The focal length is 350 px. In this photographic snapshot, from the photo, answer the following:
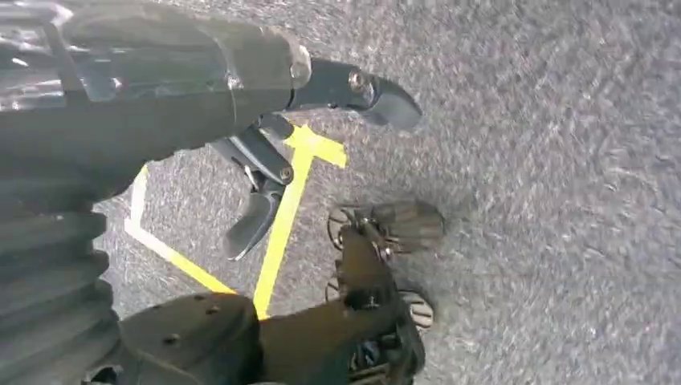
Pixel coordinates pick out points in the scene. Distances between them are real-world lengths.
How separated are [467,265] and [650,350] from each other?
264 millimetres

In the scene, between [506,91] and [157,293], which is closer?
[506,91]

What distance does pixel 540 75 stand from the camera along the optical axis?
0.45 metres

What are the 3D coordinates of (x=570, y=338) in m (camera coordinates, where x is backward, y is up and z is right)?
(-0.505, -0.214, 0.334)

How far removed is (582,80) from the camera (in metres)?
0.43

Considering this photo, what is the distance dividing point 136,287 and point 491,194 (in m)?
0.83

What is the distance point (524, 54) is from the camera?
1.483 ft

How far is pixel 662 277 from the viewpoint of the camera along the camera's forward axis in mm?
449

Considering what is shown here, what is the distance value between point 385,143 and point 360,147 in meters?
0.04

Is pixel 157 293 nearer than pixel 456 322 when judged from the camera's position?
No

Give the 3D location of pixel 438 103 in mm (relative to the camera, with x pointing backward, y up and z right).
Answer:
(-503, 133, 136)

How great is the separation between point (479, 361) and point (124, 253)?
2.648ft

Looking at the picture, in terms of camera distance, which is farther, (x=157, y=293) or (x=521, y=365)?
(x=157, y=293)

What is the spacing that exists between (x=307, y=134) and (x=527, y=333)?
0.47 m

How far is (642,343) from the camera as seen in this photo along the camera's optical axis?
476 millimetres

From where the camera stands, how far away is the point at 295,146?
1.950 ft

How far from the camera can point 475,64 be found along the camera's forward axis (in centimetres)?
47.5

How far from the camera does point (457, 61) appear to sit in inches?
19.00

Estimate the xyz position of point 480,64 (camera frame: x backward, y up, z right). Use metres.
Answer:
(-0.473, 0.180, 0.187)

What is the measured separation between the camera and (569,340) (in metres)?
0.51

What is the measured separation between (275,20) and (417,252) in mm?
444
